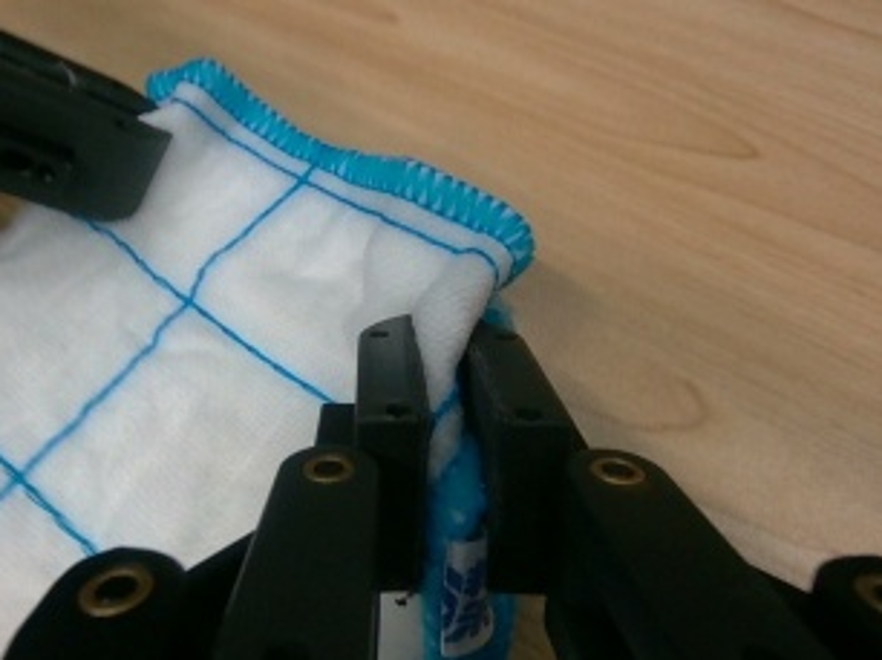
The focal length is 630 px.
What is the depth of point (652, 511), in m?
0.063
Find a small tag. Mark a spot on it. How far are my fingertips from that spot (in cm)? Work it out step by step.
Where the fingertips would meet: at (422, 393), depth ≈ 11.2 cm
Small tag: at (465, 598), depth ≈ 7.8 cm
Forward = object depth − fingertip depth = 7.8 − 11.2 = -3.4 cm
Right of the fingertips ≈ 0.3 cm
Down from the fingertips ≈ 2.3 cm
Total distance = √(forward² + right² + down²) = √((-3.4)² + 0.3² + 2.3²) = 4.1 cm
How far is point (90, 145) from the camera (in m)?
0.126
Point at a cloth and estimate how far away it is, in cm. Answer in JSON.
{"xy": [70, 416], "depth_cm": 12.3}
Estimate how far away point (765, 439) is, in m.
0.110
